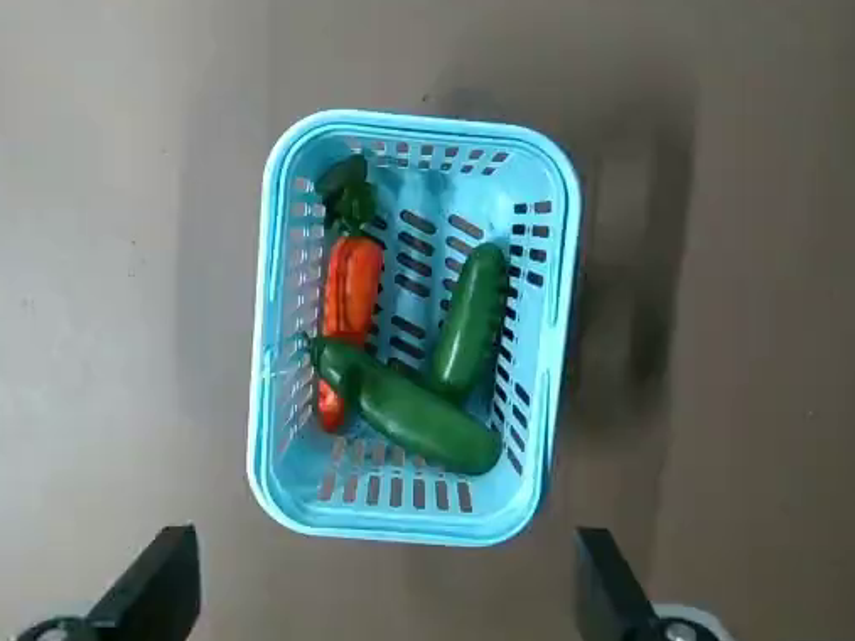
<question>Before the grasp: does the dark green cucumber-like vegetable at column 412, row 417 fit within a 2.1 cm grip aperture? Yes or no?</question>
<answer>No.</answer>
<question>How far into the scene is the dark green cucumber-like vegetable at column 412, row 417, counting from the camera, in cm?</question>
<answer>It's roughly 49.9 cm from the lens.</answer>
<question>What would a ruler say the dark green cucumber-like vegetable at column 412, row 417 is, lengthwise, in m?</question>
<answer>About 0.165 m, I think.</answer>
